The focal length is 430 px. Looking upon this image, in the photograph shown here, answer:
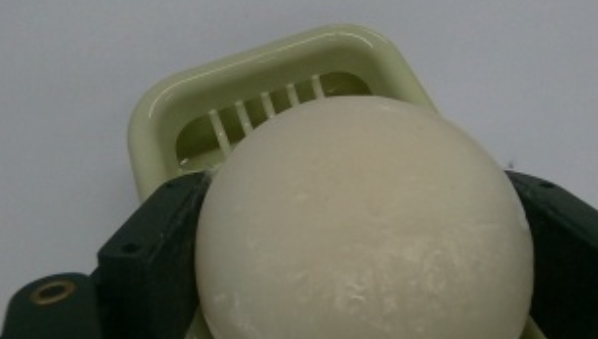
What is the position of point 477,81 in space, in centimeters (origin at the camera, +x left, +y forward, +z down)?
(-6.8, 16.1, -3.4)

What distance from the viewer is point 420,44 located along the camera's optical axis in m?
0.17

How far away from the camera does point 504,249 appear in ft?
0.24

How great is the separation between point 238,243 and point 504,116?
0.12 meters

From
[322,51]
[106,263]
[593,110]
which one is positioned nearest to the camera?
[106,263]

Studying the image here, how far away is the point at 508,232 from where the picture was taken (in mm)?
74

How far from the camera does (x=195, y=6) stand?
0.18 metres

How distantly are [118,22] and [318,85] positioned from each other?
98 mm

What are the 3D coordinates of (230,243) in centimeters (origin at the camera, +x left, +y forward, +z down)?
(1.2, 7.5, 1.3)

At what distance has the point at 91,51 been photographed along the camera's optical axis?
17.5cm

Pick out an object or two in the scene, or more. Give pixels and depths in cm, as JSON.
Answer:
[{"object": "round cream soap", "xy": [365, 257], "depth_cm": 6.9}]

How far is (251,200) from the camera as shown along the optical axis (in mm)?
77

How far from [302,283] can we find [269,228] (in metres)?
0.01

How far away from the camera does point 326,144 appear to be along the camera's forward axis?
80 millimetres

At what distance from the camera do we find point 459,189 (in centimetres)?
7.5

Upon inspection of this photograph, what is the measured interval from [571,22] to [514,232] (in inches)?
5.48

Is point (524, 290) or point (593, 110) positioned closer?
point (524, 290)

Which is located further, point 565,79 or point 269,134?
point 565,79
